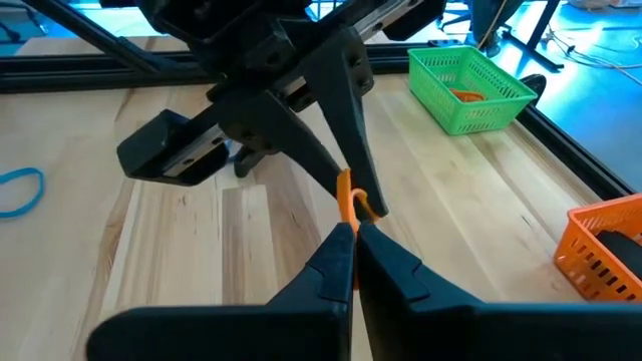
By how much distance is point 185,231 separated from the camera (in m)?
0.295

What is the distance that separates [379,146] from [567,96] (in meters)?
2.552

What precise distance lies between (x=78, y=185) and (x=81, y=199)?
0.022 meters

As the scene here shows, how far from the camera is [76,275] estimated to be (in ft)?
0.847

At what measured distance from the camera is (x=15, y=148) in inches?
14.03

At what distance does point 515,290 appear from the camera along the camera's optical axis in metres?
0.274

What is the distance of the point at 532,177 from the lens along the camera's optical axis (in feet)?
1.233

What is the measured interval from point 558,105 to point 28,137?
8.771 feet

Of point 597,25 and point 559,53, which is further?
point 597,25

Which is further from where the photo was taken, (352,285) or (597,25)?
(597,25)

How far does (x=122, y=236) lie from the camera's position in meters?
0.287

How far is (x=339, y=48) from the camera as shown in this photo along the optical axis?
135mm

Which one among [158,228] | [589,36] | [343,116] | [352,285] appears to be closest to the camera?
[352,285]

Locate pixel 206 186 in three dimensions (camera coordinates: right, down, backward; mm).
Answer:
(-125, 6, -336)

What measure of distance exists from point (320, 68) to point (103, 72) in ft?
1.464

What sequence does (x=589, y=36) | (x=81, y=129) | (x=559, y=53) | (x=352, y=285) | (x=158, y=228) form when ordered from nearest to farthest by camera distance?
(x=352, y=285) → (x=158, y=228) → (x=81, y=129) → (x=559, y=53) → (x=589, y=36)

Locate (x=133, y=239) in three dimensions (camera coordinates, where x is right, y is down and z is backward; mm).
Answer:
(-171, 52, -285)

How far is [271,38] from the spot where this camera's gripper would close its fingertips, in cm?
9.1

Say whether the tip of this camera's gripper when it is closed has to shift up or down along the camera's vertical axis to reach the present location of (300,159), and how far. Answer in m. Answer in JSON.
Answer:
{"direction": "up", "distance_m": 0.028}

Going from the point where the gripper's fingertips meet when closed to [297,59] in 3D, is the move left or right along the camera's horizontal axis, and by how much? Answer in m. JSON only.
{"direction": "left", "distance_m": 0.024}

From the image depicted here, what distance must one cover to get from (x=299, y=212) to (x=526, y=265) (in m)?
0.214

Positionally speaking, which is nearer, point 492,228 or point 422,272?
point 422,272

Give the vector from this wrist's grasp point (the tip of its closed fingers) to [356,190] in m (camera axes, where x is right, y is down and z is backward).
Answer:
(0.002, -0.014, -0.034)

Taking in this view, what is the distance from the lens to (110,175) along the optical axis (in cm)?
33.7

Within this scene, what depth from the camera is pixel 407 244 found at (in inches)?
11.84

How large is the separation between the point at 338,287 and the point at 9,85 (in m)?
0.572

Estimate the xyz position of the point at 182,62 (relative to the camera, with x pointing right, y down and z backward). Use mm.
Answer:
(-217, -175, -482)
